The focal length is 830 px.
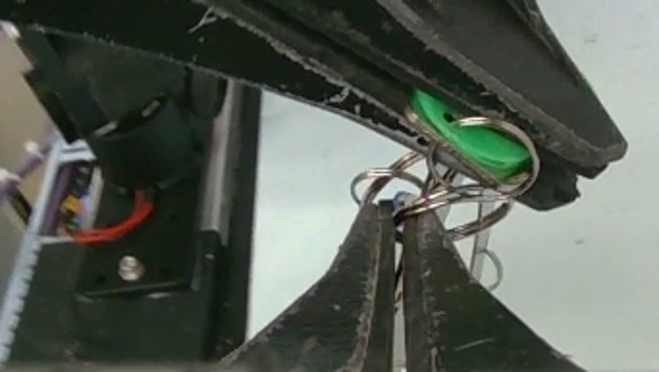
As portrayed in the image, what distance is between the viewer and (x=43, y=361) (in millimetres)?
495

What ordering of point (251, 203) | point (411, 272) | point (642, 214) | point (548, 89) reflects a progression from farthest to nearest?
point (251, 203), point (642, 214), point (548, 89), point (411, 272)

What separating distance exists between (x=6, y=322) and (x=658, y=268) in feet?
1.251

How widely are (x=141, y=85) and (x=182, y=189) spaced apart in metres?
0.096

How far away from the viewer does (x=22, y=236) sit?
566 mm

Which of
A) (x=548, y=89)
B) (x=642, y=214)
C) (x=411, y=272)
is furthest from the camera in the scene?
(x=642, y=214)

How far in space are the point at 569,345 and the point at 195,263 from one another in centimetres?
22.2

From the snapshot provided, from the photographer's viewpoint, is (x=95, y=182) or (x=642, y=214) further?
(x=95, y=182)

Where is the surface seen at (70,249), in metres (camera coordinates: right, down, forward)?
(-0.162, 0.039, 0.542)

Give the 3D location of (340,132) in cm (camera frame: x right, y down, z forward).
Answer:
(0.8, -3.7, 56.6)

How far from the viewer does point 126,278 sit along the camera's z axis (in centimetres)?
51.1

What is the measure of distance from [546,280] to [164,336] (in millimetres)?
218

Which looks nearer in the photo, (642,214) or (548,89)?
(548,89)

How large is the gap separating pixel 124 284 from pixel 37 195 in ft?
0.402

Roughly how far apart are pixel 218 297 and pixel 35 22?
1.268 feet

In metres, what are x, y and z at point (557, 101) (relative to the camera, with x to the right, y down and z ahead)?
(0.037, -0.014, 0.130)

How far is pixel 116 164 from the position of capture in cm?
52.1

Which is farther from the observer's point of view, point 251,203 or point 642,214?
point 251,203

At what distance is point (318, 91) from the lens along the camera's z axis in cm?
13.0

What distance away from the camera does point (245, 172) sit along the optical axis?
0.561m

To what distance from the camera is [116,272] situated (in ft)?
1.694

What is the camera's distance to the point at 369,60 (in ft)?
0.407

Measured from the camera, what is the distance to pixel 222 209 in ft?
1.764
